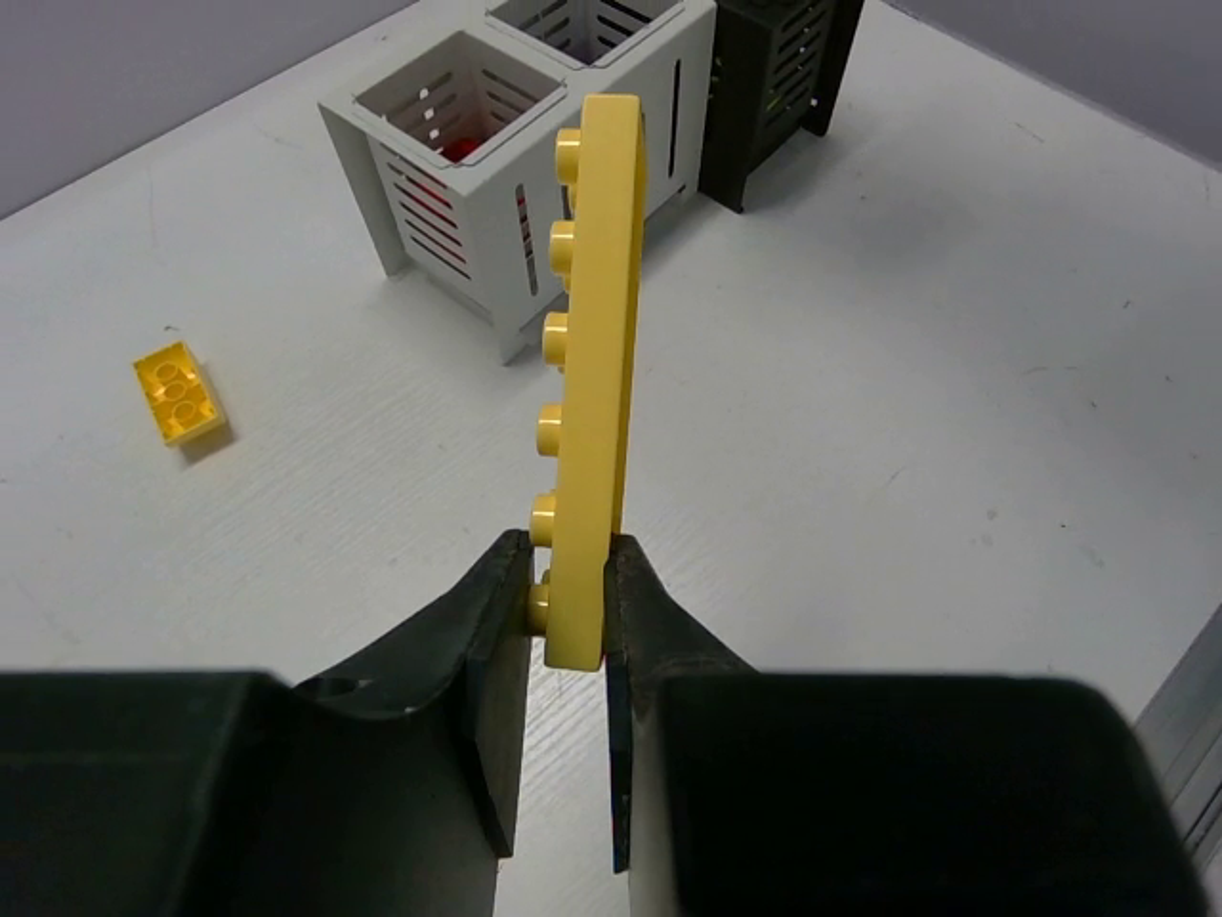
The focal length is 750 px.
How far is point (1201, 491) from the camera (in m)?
0.399
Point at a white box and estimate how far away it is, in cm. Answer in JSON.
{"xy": [501, 287], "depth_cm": 39.7}
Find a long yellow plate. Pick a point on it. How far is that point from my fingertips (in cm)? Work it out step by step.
Where the fingertips would meet: pixel (569, 550), depth ≈ 14.9 cm
Long yellow plate: pixel (592, 344), depth ≈ 12.6 cm
Ahead = object depth − fingertip depth = 12.6 − 14.9 = -2.3 cm
Right of the fingertips ≈ 0.5 cm
Down from the fingertips ≈ -3.7 cm
Total distance = √(ahead² + right² + down²) = √((-2.3)² + 0.5² + (-3.7)²) = 4.4 cm
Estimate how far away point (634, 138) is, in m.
0.124
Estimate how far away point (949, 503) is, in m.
0.400
